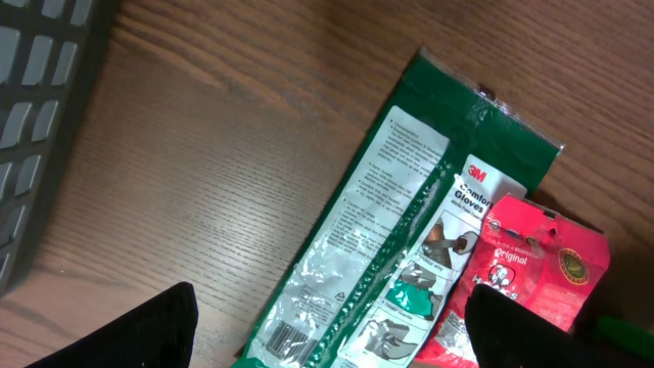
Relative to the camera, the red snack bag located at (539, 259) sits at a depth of 25 cm.
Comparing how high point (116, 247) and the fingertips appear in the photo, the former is higher.
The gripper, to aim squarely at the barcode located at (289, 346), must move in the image down.
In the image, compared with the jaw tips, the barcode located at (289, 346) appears lower.
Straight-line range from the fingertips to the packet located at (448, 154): 19 cm.
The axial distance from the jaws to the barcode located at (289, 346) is 12 cm.
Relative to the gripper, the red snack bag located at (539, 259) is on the right.
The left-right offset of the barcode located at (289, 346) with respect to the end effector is 3 cm left.
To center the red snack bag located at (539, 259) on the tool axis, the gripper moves 16 cm right and 9 cm down.
